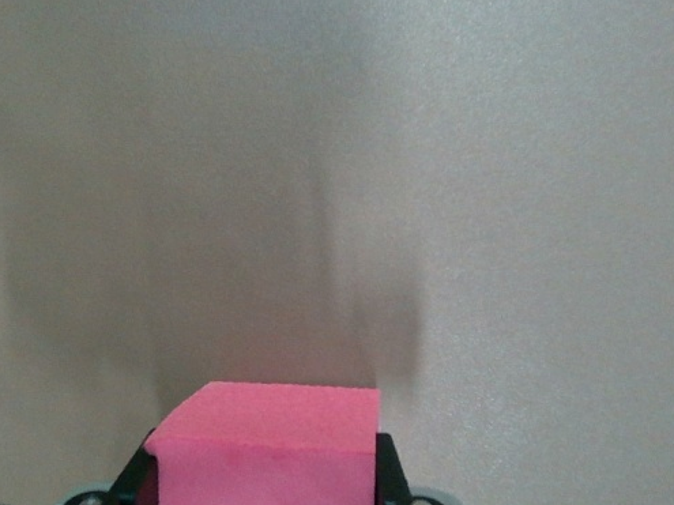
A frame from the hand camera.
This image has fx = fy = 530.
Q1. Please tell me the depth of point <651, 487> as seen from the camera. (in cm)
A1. about 18 cm

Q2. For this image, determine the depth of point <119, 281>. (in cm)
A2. about 18 cm

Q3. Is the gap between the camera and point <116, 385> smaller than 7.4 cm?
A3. no

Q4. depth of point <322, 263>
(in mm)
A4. about 182 mm

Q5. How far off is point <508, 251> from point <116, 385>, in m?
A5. about 0.15 m

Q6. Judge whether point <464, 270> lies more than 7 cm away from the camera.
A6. yes

